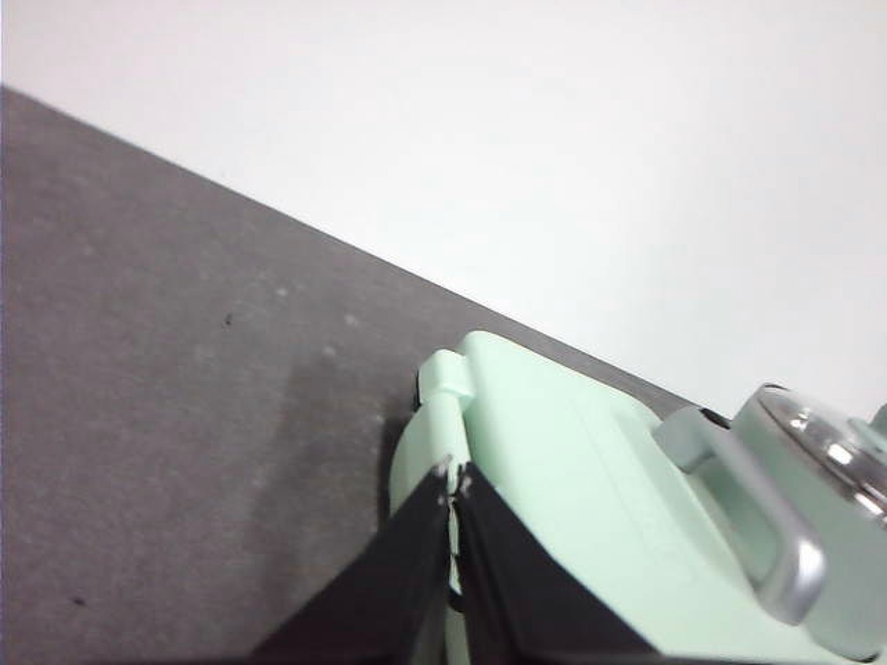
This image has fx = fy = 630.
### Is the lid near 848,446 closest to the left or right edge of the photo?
right

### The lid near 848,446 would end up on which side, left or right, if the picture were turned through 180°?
left

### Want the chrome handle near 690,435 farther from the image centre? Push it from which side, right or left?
left

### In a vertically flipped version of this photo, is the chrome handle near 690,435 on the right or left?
right

